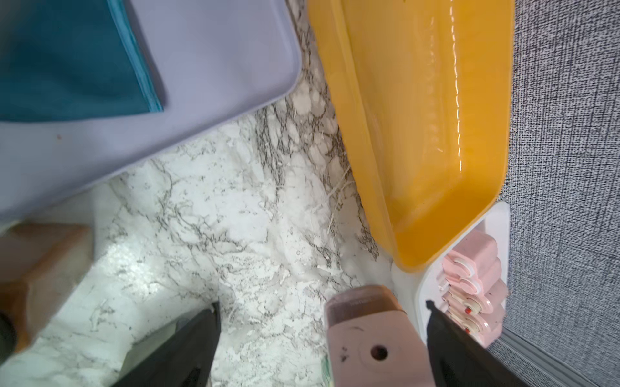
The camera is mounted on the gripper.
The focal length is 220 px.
[request] Find the offset of the yellow tray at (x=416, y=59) from the fingertip point, expressed in the gripper frame. Answer in cm.
[reply] 13.3 cm to the right / 11.1 cm up / 27.3 cm forward
